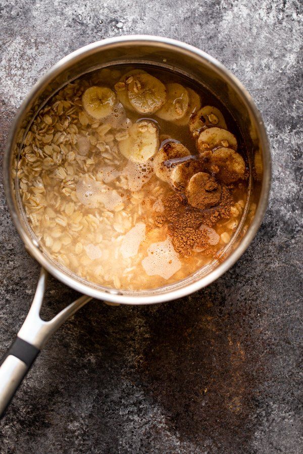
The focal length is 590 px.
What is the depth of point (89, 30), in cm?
46.0
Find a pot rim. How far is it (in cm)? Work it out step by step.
Position in the image: (116, 293)
Edge pixels: (116, 301), (167, 39)
Span in pixels = √((167 - 116)² + (301 - 39)²) = 267 px
Physical span ≈ 18.5 cm
Depth = focal length · physical span / span in pixels = 590 · 18.5 / 267 = 40.9 cm
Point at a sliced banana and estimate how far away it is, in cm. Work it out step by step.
Position in the image: (140, 142)
Edge pixels: (128, 159), (154, 123)
Span in pixels = √((154 - 128)² + (159 - 123)²) = 44 px
Physical span ≈ 3.4 cm
Depth = focal length · physical span / span in pixels = 590 · 3.4 / 44 = 45.6 cm
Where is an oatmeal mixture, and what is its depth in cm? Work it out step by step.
Position in the image: (133, 178)
Edge pixels: (18, 162), (246, 192)
Span in pixels = √((246 - 18)² + (192 - 162)²) = 230 px
Physical span ≈ 17.8 cm
Depth = focal length · physical span / span in pixels = 590 · 17.8 / 230 = 45.7 cm
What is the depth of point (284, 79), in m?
0.467
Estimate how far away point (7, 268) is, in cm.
46.6
